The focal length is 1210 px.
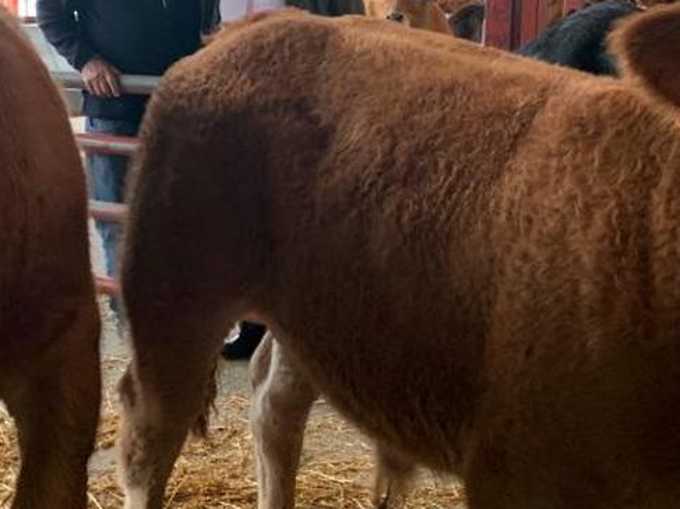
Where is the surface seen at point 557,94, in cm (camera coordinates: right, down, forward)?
(39, -29, 221)

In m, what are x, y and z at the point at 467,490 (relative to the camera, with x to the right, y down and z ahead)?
(0.21, 0.39, 2.06)

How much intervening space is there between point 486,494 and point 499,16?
1882mm

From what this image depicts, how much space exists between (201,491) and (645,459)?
2.14m

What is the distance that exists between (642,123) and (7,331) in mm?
1232

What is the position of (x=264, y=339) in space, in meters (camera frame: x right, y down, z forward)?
(-0.21, 0.23, 3.36)

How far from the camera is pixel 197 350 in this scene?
278 centimetres

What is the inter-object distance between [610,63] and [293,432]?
1.23 m

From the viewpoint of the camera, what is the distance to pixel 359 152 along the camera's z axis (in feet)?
7.72

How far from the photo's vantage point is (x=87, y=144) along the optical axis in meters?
4.55

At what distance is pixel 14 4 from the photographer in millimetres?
13887

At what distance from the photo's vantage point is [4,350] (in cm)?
231

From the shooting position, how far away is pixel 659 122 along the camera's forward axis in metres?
2.02

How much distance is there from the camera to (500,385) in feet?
6.50

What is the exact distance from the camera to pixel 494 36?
3503mm

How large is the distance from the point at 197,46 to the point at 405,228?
267 centimetres

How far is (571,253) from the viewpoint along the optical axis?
6.39 ft
